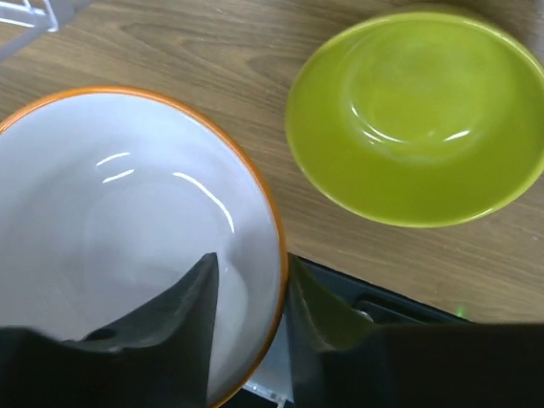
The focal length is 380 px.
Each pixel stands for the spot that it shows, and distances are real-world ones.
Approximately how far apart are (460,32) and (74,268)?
0.199 meters

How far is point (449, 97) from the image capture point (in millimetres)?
194

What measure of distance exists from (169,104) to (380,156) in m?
0.143

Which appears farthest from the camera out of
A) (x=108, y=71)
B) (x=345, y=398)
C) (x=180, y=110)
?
(x=108, y=71)

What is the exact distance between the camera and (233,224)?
0.148 m

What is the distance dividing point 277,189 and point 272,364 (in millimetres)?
356

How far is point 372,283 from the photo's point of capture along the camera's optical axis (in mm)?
351

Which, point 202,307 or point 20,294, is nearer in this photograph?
point 202,307

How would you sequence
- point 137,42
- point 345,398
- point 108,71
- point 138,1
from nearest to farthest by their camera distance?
1. point 345,398
2. point 138,1
3. point 137,42
4. point 108,71

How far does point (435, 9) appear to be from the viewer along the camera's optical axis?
145 millimetres

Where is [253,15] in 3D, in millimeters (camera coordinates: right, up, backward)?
(-10, 104, -207)

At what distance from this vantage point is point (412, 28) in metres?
0.175

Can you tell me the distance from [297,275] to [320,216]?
19.8 cm

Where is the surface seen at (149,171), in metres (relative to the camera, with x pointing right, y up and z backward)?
(-0.049, 0.013, -0.150)

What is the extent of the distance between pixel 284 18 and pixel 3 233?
16.8 cm

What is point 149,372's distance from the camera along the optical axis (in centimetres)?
6.1

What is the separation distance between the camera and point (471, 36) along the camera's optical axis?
0.168 meters

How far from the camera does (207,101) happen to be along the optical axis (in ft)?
0.867

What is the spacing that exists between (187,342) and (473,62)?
6.93 inches

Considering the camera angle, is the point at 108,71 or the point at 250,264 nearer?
the point at 250,264

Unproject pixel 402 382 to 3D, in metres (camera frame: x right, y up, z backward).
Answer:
(0.011, -0.015, -0.031)

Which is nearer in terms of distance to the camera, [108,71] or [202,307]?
[202,307]

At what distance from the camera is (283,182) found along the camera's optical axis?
297 millimetres
